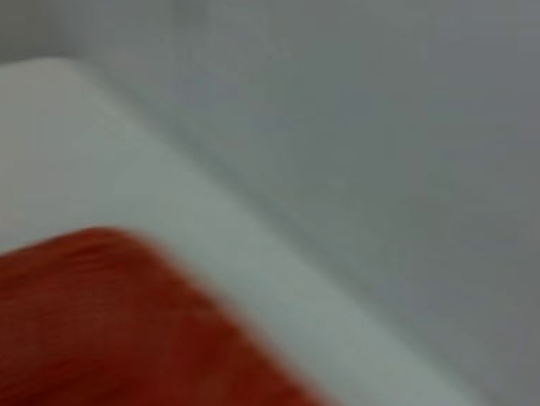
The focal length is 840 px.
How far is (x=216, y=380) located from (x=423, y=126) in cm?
20.7

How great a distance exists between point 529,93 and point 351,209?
18.6cm

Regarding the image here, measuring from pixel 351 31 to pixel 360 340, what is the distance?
0.216 m

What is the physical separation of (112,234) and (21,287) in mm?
70

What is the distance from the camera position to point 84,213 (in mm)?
675

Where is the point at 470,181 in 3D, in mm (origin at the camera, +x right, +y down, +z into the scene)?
(126, -14, 524)

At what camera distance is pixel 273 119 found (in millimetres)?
657

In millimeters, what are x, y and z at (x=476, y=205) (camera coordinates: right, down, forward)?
(130, 1, 527)

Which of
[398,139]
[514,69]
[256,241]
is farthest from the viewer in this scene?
[256,241]

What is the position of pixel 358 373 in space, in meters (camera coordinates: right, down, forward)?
(0.060, 0.116, 0.574)

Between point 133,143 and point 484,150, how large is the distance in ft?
1.165

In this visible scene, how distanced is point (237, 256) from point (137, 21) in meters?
0.235

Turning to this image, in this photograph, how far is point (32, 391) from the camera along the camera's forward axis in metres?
0.522

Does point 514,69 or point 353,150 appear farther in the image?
point 353,150

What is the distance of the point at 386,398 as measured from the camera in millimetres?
558

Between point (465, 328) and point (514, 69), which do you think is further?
point (465, 328)

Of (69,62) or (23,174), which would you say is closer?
(23,174)

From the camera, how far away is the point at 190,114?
73.8 cm

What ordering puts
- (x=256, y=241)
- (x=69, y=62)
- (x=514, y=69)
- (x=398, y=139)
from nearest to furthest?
(x=514, y=69)
(x=398, y=139)
(x=256, y=241)
(x=69, y=62)

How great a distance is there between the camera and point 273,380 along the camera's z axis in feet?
1.679

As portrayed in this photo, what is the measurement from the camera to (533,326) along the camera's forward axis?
522mm

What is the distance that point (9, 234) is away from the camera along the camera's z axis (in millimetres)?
645

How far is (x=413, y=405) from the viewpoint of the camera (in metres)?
0.557
